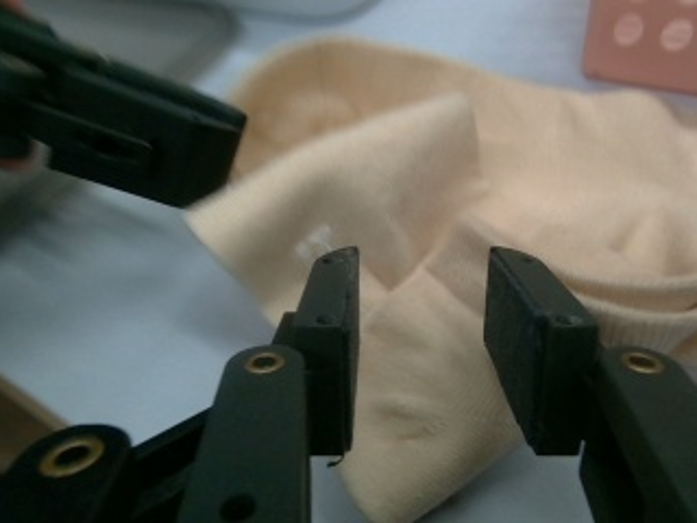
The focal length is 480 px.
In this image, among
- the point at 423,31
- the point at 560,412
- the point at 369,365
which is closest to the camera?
the point at 560,412

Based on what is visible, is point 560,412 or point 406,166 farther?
point 406,166

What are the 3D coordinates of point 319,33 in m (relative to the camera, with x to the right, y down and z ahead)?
(-0.014, -0.112, 0.233)

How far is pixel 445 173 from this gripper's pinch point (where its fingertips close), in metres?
0.033

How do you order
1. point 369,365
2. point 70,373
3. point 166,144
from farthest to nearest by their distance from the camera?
point 70,373 → point 166,144 → point 369,365

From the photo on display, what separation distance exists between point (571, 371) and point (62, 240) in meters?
0.174

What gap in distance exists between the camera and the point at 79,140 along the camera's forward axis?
11.2 centimetres

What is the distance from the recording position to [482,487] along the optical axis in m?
0.093

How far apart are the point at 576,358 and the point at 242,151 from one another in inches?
4.73

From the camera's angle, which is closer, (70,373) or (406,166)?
(406,166)

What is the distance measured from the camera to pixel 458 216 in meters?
0.119

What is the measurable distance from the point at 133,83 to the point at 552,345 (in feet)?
0.399

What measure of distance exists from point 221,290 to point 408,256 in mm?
63

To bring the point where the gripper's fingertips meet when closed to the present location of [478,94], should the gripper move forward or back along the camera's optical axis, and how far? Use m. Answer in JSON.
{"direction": "forward", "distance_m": 0.044}

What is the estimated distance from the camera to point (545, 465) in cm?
9.6

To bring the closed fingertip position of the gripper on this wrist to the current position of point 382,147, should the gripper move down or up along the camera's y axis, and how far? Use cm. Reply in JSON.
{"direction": "up", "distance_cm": 3.3}

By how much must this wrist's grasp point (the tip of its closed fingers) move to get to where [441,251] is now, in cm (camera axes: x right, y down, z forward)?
(0.4, -0.9, 0.2)

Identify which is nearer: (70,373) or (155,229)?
(70,373)

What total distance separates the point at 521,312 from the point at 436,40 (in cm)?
17.6

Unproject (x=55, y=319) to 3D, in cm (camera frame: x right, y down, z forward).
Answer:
(-9.0, 1.8, 15.4)

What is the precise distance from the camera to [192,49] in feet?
0.760

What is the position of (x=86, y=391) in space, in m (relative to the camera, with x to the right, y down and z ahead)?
(-0.072, 0.036, 0.136)

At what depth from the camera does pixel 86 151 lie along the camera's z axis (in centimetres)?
11.3

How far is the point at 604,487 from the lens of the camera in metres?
0.061

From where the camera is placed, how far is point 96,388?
5.34 inches

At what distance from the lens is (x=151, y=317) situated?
14.8 cm

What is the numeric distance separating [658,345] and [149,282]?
14.2 centimetres
